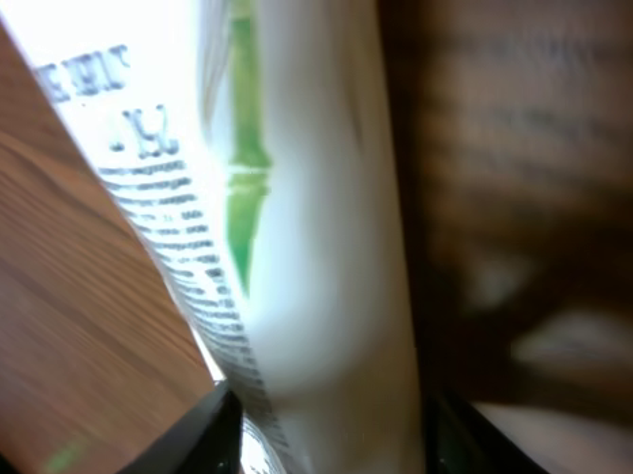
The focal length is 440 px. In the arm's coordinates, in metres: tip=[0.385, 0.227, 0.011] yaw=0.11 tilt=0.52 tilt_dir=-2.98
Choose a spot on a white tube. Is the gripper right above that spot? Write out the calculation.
White tube: pixel (215, 94)
Going straight down, the gripper lands at: (332, 404)
Gap right in the image ≈ -0.006 m
Gap up in the image ≈ 0.066 m
Image right, in the arm's axes = (cos(yaw), sin(yaw)) = (cos(0.11), sin(0.11)) = (0.994, 0.110)
Image up, in the arm's axes = (-sin(yaw), cos(yaw)) = (-0.110, 0.994)
Move = gap right · image right + gap up · image up = -0.006 · (0.994, 0.110) + 0.066 · (-0.110, 0.994) = (-0.013, 0.065) m
New position = tip + move = (0.385, 0.227) + (-0.013, 0.065) = (0.372, 0.292) m
Length of the move = √((-0.013)² + 0.065²) = 0.066 m
Lined up (within 0.02 m)? 0.066 ≥ 0.02, so no
